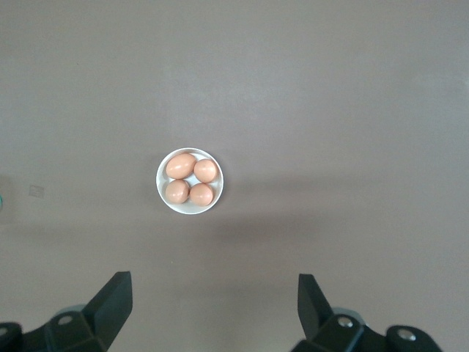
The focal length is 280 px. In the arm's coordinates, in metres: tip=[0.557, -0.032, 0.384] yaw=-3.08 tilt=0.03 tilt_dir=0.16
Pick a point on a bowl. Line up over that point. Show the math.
Bowl: at (187, 208)
Going straight down, the gripper lands at: (235, 184)
Error right in the image ≈ -0.084 m
Error up in the image ≈ -0.037 m
Image right, in the arm's axes = (cos(yaw), sin(yaw)) = (cos(-3.08), sin(-3.08)) = (-0.998, -0.062)
Image up, in the arm's axes = (-sin(yaw), cos(yaw)) = (0.062, -0.998)
Move = error right × image right + error up × image up = -0.084 × (-0.998, -0.062) + (-0.037) × (0.062, -0.998) = (0.082, 0.042) m
New position = tip + move = (0.557, -0.032) + (0.082, 0.042) = (0.639, 0.010) m
Distance to move = √(0.082² + 0.042²) = 0.092 m
Lined up already (within 0.02 m)? 0.092 ≥ 0.02, so no
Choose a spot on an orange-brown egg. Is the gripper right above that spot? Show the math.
Orange-brown egg: at (176, 192)
Going straight down, the gripper lands at: (235, 184)
Error right in the image ≈ -0.102 m
Error up in the image ≈ -0.006 m
Image right, in the arm's axes = (cos(yaw), sin(yaw)) = (cos(-3.08), sin(-3.08)) = (-0.998, -0.062)
Image up, in the arm's axes = (-sin(yaw), cos(yaw)) = (0.062, -0.998)
Move = error right × image right + error up × image up = -0.102 × (-0.998, -0.062) + (-0.006) × (0.062, -0.998) = (0.101, 0.012) m
New position = tip + move = (0.557, -0.032) + (0.101, 0.012) = (0.658, -0.020) m
Distance to move = √(0.101² + 0.012²) = 0.102 m
Lined up (within 0.02 m)? 0.102 ≥ 0.02, so no
